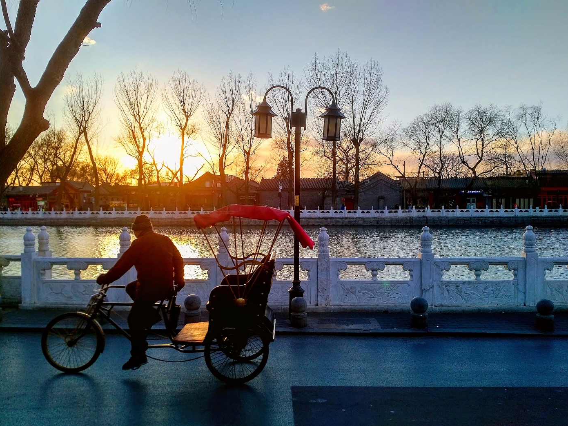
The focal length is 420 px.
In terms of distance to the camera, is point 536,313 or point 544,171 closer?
point 536,313

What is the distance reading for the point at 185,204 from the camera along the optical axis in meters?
52.9

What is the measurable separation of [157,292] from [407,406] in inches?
104

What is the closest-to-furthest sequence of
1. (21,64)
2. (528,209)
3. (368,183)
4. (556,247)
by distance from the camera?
(21,64) → (556,247) → (528,209) → (368,183)

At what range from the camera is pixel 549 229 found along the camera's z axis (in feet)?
111

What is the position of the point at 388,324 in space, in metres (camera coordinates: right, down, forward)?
(1.60, 1.72, 6.49)

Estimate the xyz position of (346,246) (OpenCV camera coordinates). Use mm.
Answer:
(3333, 1821, 22643)

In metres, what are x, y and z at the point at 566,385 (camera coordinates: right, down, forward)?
(2.85, 1.74, 4.27)

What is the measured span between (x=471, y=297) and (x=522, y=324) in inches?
35.5

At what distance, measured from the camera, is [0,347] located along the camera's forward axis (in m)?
5.46

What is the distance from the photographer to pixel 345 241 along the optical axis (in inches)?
1007

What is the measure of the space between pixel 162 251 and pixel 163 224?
118 feet

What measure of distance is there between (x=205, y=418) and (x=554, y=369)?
153 inches

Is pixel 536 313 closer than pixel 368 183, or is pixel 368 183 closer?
pixel 536 313

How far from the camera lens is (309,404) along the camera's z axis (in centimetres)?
382

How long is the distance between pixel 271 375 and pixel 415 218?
35358 millimetres

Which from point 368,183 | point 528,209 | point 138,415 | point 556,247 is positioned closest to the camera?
point 138,415

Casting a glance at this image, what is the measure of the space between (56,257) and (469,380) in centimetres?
663

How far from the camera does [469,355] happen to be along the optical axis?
521 centimetres

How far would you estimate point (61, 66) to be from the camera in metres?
7.05

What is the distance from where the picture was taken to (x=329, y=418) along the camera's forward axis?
3551 mm

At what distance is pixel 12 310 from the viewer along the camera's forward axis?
24.0 feet

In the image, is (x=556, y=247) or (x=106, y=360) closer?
(x=106, y=360)
